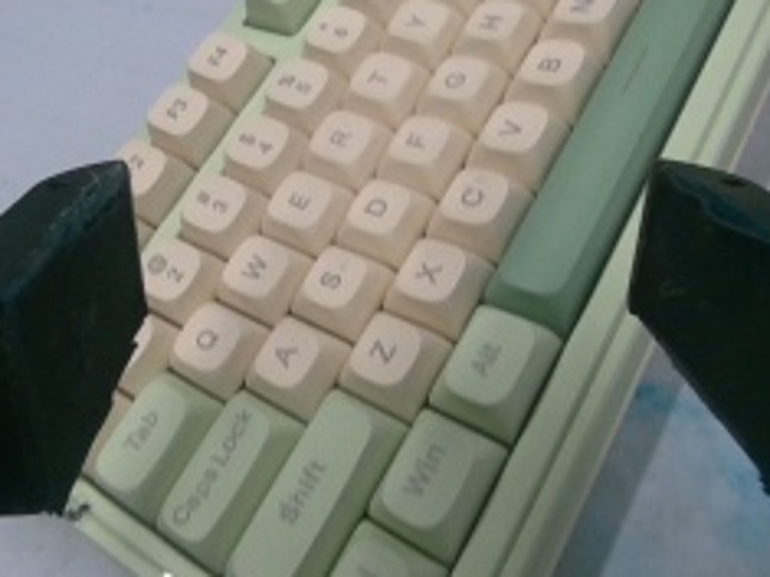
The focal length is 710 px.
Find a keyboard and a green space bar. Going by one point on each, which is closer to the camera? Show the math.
Keyboard: at (506, 31), depth ≈ 16.9 cm
Green space bar: at (565, 237), depth ≈ 14.0 cm
Depths: 14.0 < 16.9
Closer: green space bar
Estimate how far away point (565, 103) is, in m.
0.156
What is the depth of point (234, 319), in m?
0.155
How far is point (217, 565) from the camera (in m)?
0.134
